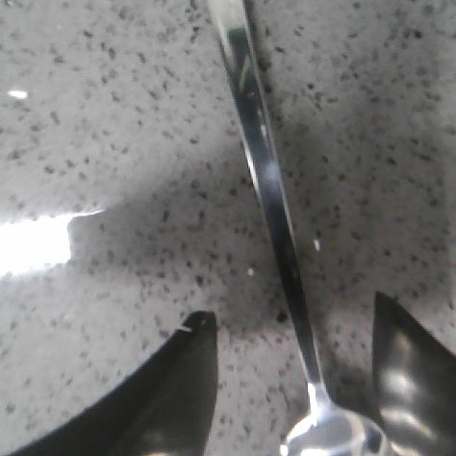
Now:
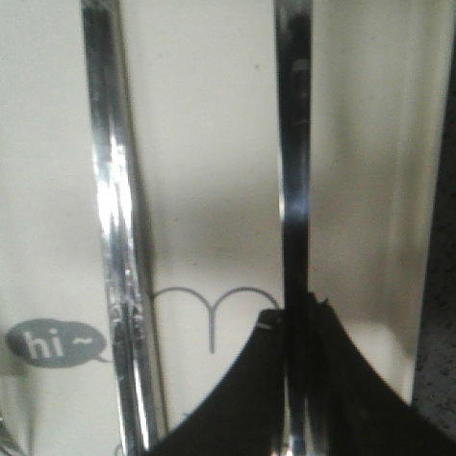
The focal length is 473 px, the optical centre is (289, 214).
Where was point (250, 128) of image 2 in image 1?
out of view
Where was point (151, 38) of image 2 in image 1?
out of view
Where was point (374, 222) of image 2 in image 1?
out of view
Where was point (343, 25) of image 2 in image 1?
out of view
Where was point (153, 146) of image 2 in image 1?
out of view
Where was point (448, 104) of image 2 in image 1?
out of view
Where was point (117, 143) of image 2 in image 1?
out of view
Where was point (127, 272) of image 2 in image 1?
out of view
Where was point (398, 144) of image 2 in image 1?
out of view
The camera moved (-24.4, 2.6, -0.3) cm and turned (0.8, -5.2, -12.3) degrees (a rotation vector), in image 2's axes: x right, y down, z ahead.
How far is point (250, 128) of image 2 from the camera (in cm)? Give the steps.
Same point in image 1: out of view, so can't triangulate
Depth ≈ 13.5 cm
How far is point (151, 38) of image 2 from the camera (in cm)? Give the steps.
Same point in image 1: out of view, so can't triangulate
Depth ≈ 12.9 cm
